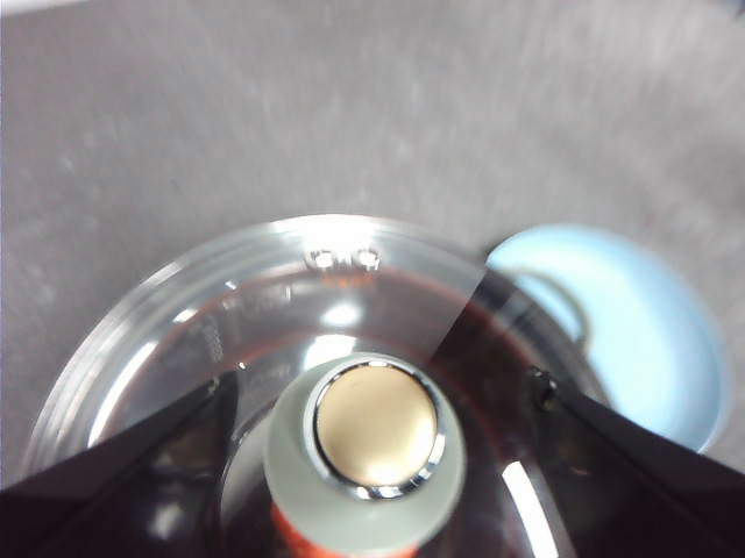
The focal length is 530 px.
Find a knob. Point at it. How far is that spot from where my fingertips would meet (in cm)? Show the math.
Where the fingertips would meet: at (385, 406), depth: about 12.3 cm
Knob: at (374, 424), depth: about 16.9 cm
Forward = object depth - fingertip depth = 16.9 - 12.3 = 4.6 cm
Right of the fingertips: about -0.3 cm
Down from the fingertips: about 1.7 cm
Straight-line distance = sqrt(forward^2 + right^2 + down^2) = sqrt(4.6^2 + (-0.3)^2 + 1.7^2) = 4.9 cm
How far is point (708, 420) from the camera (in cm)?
38.7
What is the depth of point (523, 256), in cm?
45.5
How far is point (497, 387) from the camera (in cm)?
28.3
